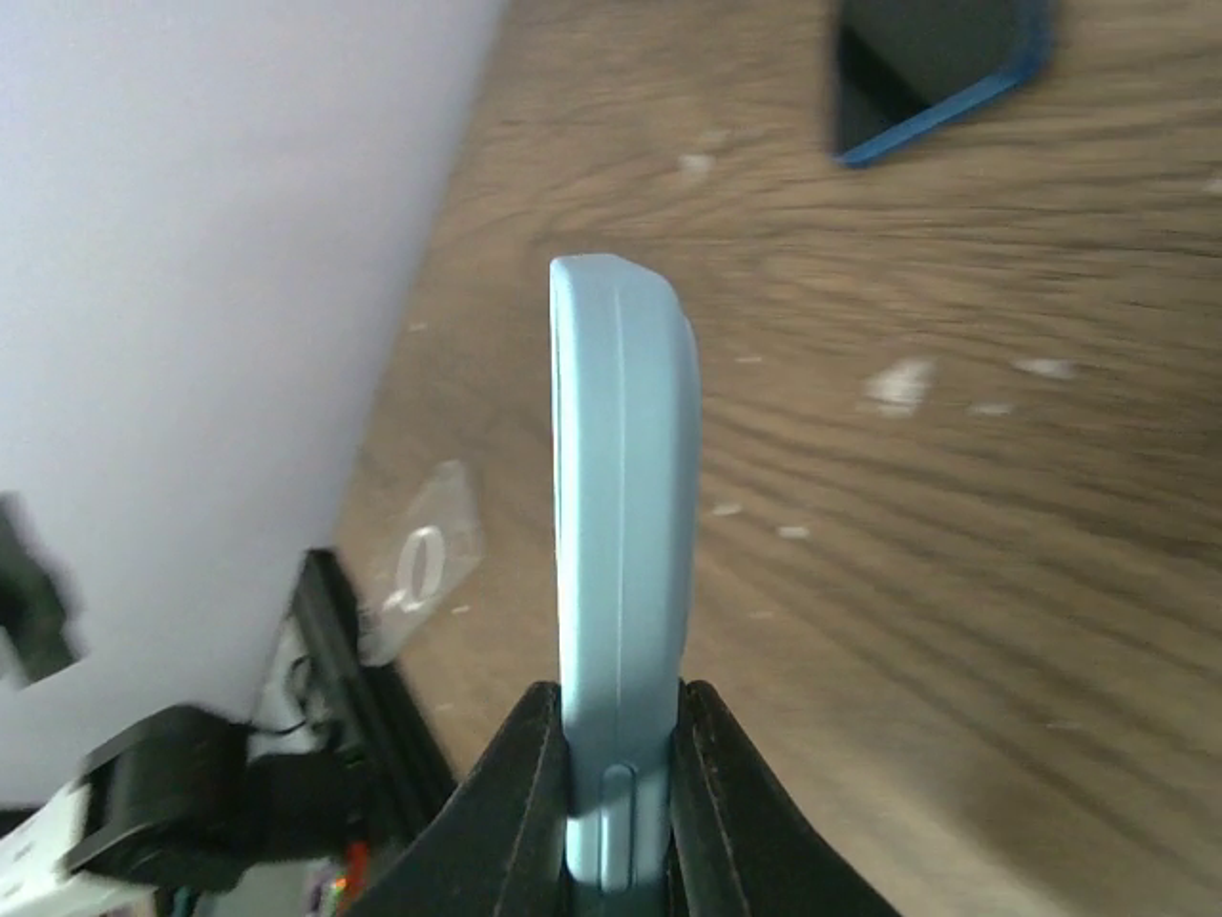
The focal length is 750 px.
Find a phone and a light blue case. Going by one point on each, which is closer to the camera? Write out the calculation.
Phone: at (919, 62), depth ≈ 23.4 cm
Light blue case: at (625, 373), depth ≈ 6.7 cm
Compare the depths: 6.7 < 23.4
Closer: light blue case
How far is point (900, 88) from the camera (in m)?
0.238
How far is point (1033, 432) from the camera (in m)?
0.192
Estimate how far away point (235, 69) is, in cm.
57.8
